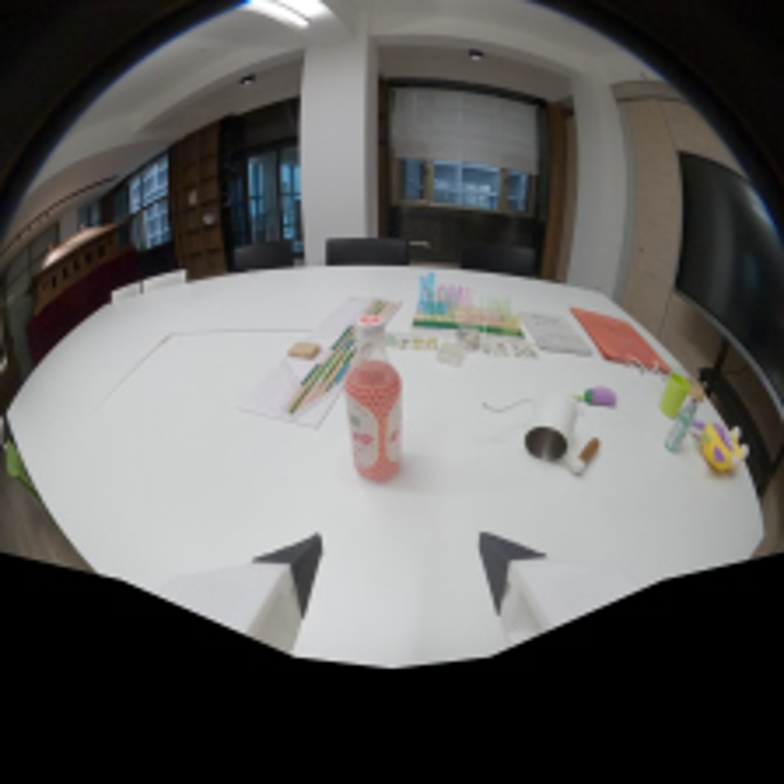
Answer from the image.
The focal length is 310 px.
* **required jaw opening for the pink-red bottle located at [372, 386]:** 0.06 meters
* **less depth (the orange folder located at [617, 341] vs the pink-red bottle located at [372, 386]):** the pink-red bottle
